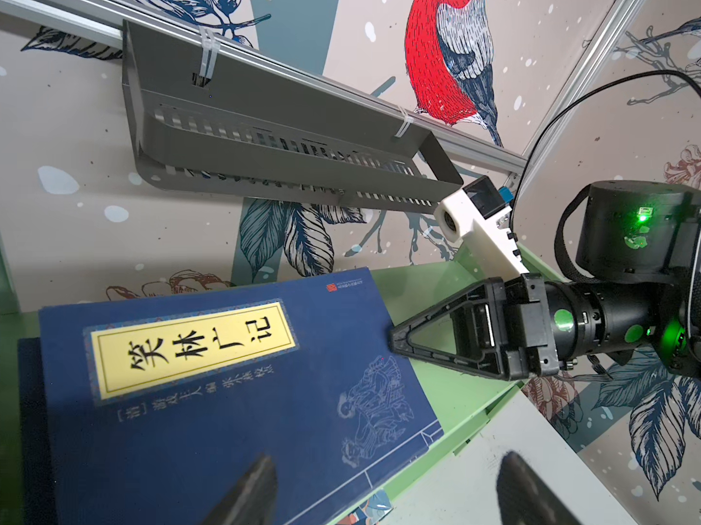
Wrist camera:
Is the separation between the yellow label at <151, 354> and the tool tip below 0.3 m? Write 1 for yes and 0 for no.
1

To grab the navy book at <196, 382>, do I steer left or right?
left

How far does the TCP still need to travel forward to reach the level of the navy book at <196, 382> in metres? Digits only.
0.062

